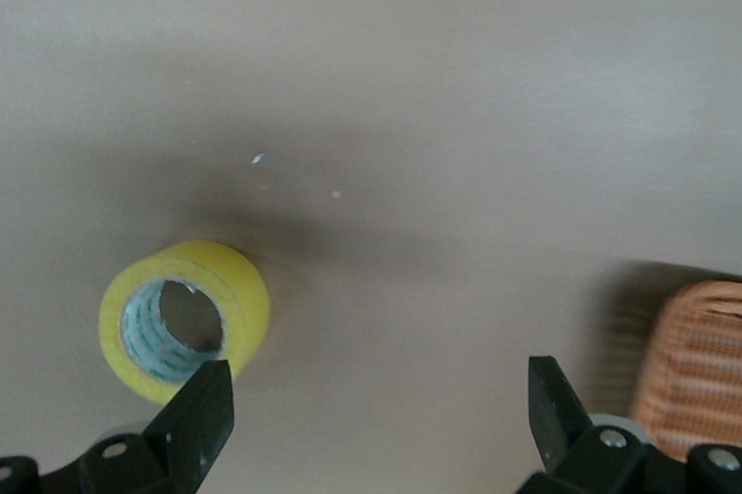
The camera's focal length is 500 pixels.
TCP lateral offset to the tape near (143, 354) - 182 millimeters to the left
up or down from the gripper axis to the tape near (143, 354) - down
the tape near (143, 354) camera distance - 360 millimeters
